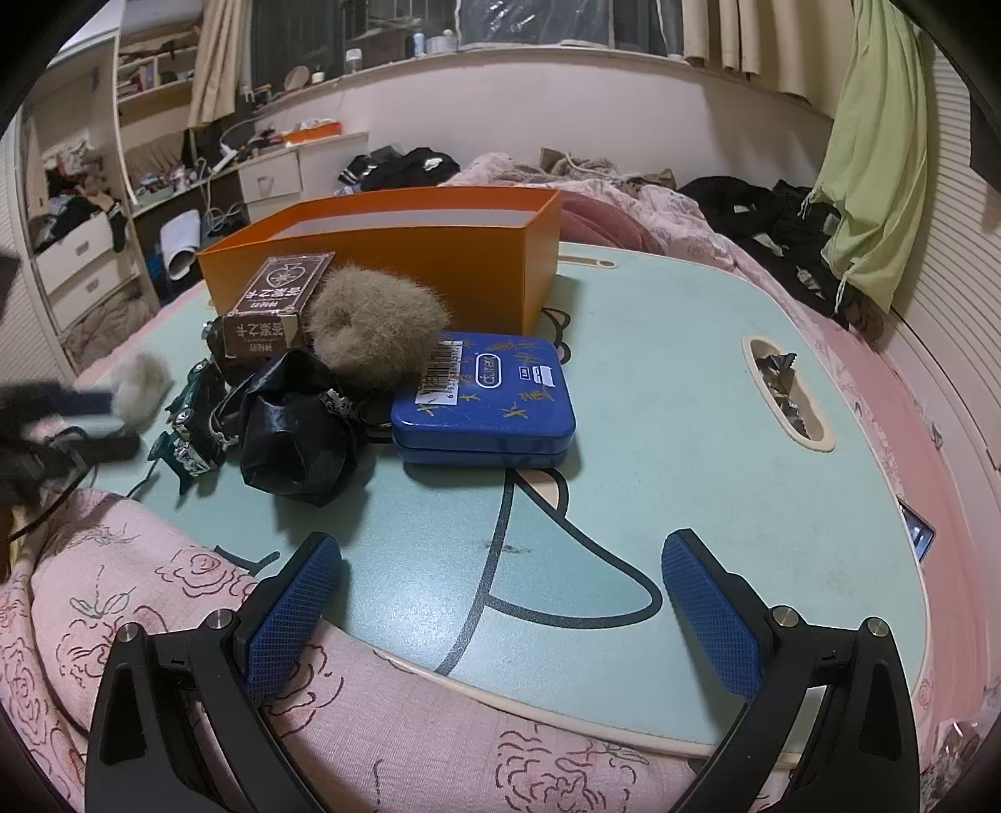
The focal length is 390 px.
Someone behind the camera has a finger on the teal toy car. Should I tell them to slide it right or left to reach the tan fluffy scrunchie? right
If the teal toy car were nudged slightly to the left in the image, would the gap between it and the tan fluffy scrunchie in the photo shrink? no
